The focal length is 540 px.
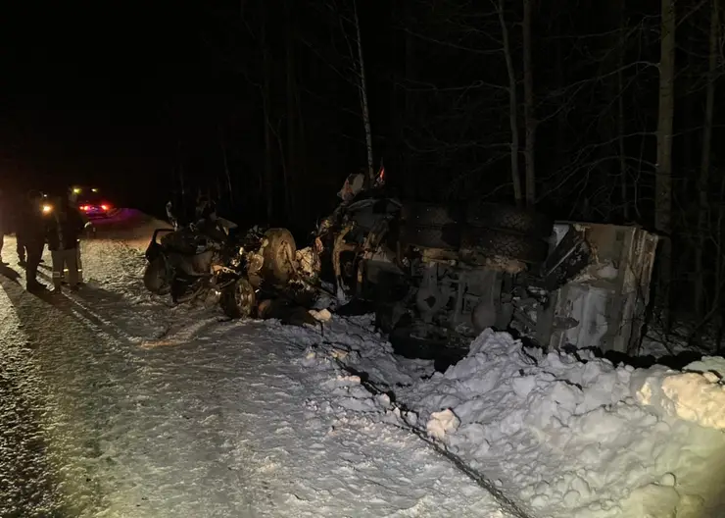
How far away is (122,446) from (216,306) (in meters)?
4.45

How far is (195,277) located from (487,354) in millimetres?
5606

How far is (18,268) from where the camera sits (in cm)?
1255

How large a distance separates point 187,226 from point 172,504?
7.62 metres

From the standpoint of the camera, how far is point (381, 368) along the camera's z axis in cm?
670

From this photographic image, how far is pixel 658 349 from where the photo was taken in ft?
26.7

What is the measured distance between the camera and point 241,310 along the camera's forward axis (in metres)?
8.52

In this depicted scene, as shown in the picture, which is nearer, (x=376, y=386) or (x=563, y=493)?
(x=563, y=493)

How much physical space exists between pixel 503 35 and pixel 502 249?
6359mm

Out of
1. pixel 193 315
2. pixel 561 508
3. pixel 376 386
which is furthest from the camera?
pixel 193 315

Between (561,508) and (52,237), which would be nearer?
(561,508)

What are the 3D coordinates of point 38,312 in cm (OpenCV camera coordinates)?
(-528, 87, 888)

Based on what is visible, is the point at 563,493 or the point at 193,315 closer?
the point at 563,493

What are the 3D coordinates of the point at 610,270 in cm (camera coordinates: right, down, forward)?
(274, 12, 600)

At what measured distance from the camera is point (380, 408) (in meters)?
5.23

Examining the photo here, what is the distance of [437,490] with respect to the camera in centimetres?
404

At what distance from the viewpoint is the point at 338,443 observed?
4.67 meters

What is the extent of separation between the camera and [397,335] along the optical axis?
7.45 m

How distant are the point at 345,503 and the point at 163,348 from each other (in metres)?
4.12

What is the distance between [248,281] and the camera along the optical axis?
8859mm

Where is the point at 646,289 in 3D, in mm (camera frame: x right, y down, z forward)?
(3106, 338, 5957)

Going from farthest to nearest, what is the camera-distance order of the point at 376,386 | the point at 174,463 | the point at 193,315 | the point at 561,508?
the point at 193,315, the point at 376,386, the point at 174,463, the point at 561,508

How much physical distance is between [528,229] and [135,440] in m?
4.75
